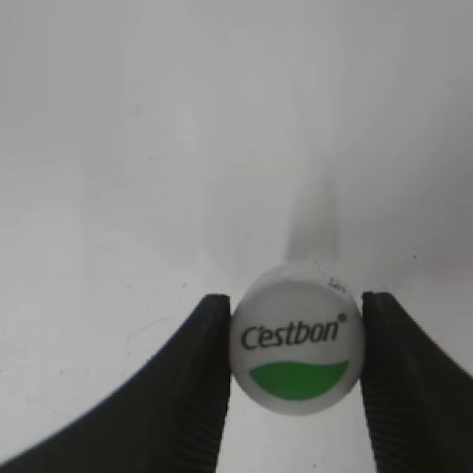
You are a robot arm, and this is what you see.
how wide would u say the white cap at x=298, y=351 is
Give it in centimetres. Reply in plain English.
The real-world width of the white cap at x=298, y=351 is close to 2.8 centimetres.
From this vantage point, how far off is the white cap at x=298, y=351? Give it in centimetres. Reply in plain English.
The white cap at x=298, y=351 appears at a camera distance of 10.8 centimetres.
